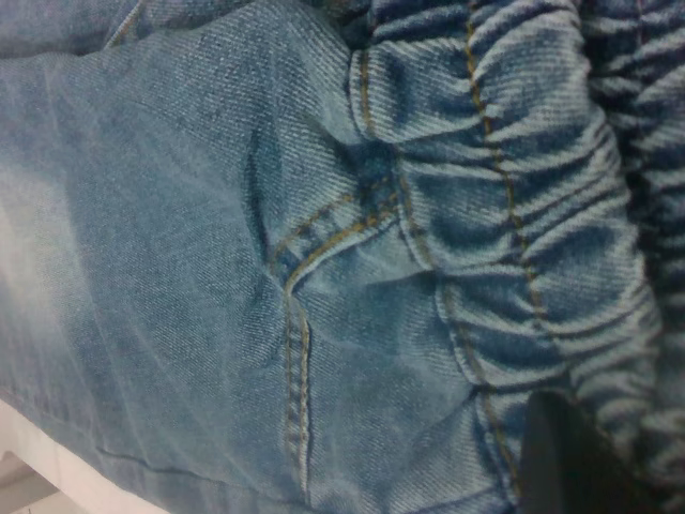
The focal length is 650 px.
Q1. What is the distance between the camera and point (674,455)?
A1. 10.2 cm

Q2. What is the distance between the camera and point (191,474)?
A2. 25.0 cm

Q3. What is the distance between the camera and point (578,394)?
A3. 11.0 cm

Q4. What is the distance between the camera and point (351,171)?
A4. 12.9 cm

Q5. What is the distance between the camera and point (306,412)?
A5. 18.4 cm

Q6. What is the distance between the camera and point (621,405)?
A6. 10.7 cm

